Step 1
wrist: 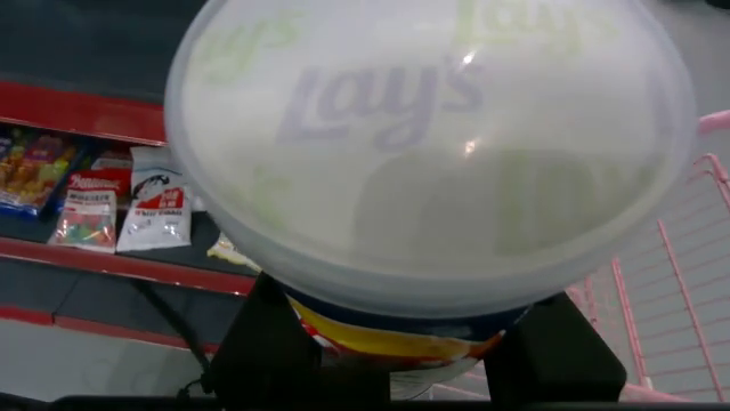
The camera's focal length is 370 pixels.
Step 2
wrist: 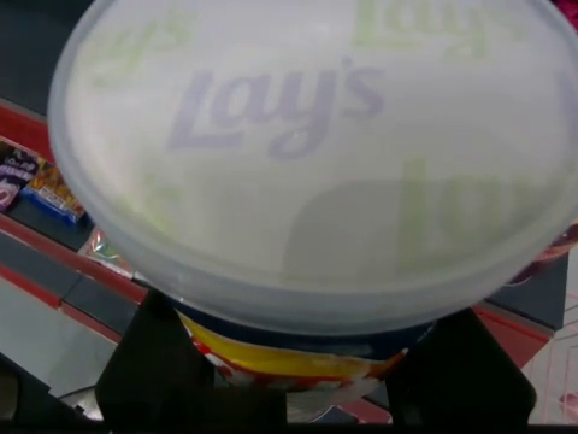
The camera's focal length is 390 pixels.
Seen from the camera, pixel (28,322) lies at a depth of 1122 millimetres.
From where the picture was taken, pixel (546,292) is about 291 millimetres away.
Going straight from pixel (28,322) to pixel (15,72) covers 979 millimetres.
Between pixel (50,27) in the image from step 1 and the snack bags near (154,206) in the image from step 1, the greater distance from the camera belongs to the snack bags near (154,206) in the image from step 1.
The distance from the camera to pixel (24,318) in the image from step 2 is 1127 millimetres.
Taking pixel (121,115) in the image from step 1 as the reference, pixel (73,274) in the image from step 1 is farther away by 724 millimetres.
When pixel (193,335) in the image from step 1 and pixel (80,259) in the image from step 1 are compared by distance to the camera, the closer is pixel (80,259) in the image from step 1.
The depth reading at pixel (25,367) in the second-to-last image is 1034 millimetres.
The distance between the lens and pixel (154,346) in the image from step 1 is 1069 millimetres.
